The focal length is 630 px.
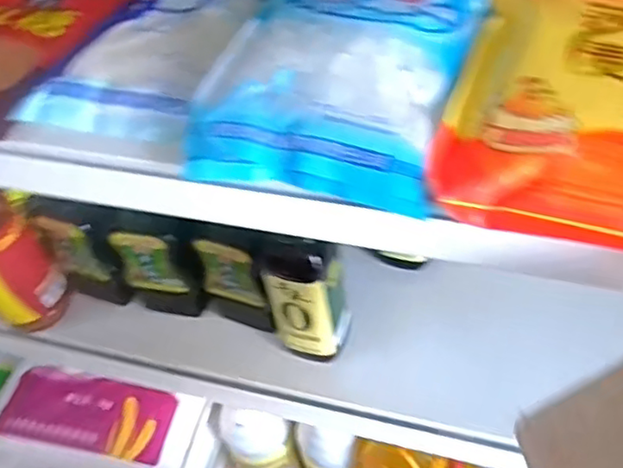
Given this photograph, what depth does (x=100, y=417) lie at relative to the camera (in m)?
0.75

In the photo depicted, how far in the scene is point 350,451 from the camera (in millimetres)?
754

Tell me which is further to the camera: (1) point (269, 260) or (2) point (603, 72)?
(1) point (269, 260)

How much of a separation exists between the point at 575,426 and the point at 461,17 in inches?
10.89

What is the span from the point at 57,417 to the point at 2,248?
244mm

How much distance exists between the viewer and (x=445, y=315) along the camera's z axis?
0.69m

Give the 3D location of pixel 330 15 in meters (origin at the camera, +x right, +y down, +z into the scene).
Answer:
(0.012, -0.146, 0.414)

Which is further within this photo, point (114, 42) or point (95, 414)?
point (95, 414)

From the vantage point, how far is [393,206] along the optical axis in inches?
14.04

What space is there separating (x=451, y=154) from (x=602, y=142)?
82mm

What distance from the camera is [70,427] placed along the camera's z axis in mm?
751

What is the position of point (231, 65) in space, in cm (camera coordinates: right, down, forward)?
(-5.1, -10.8, 40.3)

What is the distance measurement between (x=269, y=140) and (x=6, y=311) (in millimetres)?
432

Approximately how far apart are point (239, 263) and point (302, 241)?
10.3cm

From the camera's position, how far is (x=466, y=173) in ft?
1.15

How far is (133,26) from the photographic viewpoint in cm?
49.2

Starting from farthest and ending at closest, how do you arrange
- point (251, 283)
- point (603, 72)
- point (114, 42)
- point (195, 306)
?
1. point (195, 306)
2. point (251, 283)
3. point (114, 42)
4. point (603, 72)

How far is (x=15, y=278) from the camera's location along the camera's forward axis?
0.64m

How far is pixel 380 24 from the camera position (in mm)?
408

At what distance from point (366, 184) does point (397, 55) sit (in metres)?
0.10

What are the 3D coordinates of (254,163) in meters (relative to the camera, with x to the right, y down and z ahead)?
(-0.034, -0.042, 0.376)

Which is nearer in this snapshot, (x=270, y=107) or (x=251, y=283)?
(x=270, y=107)

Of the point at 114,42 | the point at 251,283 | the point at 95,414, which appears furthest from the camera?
the point at 95,414
